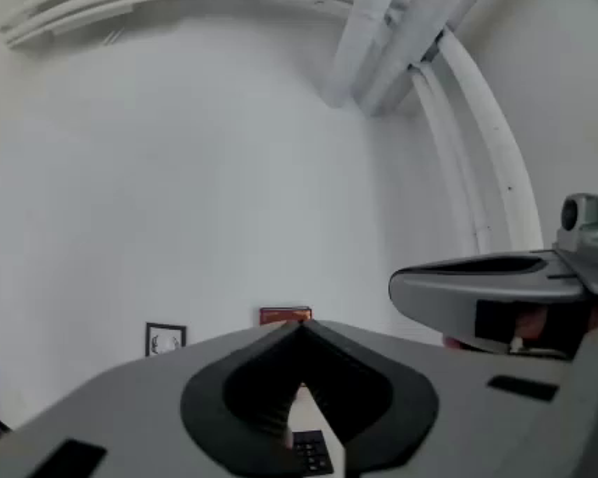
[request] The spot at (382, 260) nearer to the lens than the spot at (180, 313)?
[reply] No
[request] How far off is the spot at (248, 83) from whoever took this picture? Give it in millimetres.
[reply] About 941 millimeters from the camera.
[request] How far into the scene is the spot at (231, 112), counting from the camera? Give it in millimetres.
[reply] I'd say 890 millimeters.
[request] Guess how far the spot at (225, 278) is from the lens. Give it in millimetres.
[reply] It's about 752 millimeters away.
